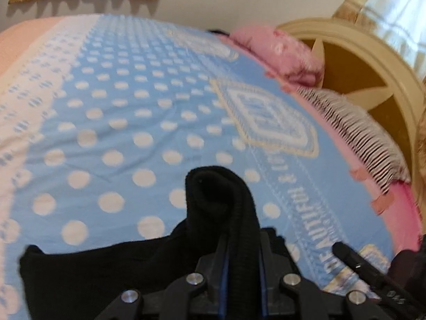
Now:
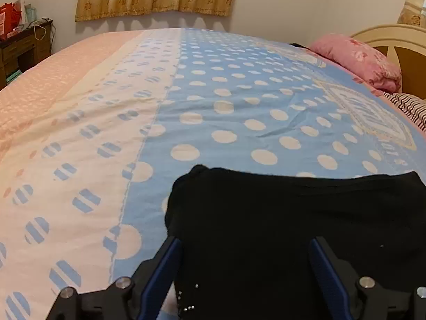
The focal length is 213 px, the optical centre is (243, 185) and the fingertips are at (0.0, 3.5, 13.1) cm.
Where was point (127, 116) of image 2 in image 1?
[4, 161]
